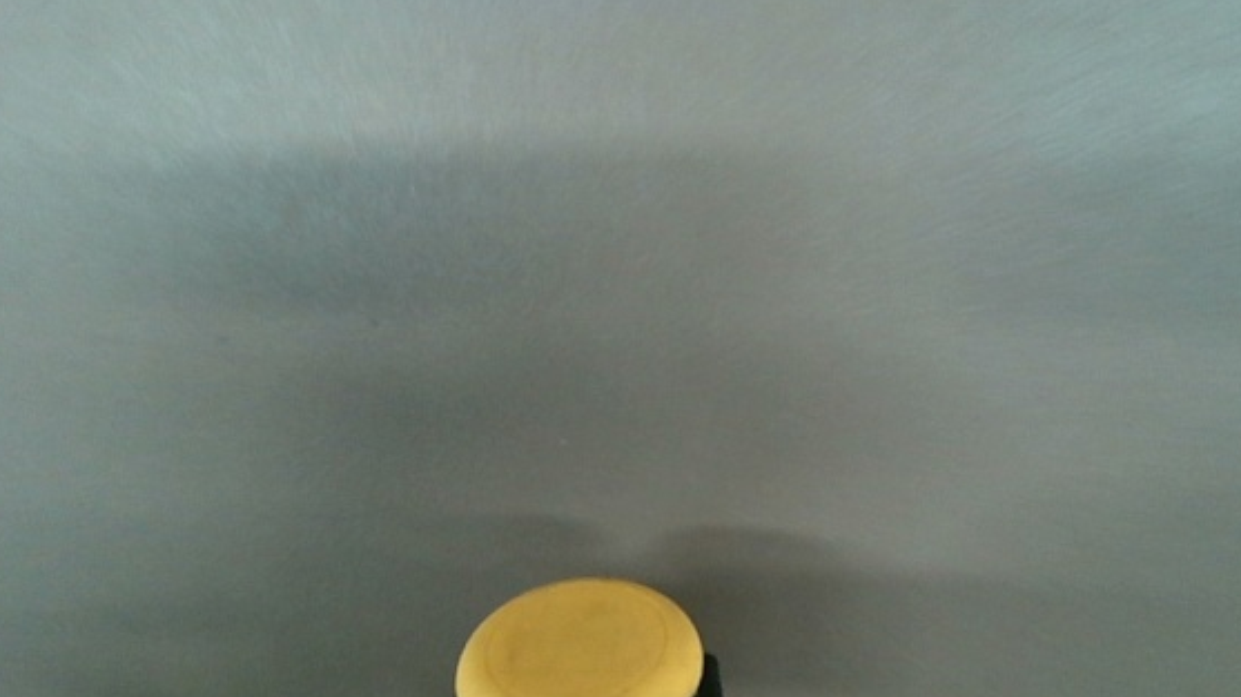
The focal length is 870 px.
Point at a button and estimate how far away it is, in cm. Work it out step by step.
Pixel: (584, 666)
Endpoints: (457, 673), (700, 673)
Span in the image = 700 - 457 = 243 px
Physical span ≈ 3.8 cm
Distance = focal length × physical span / span in the image = 870 × 3.8 / 243 = 13.6 cm
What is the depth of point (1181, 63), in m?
0.144
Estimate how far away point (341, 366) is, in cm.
18.4
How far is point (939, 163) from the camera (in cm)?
15.5
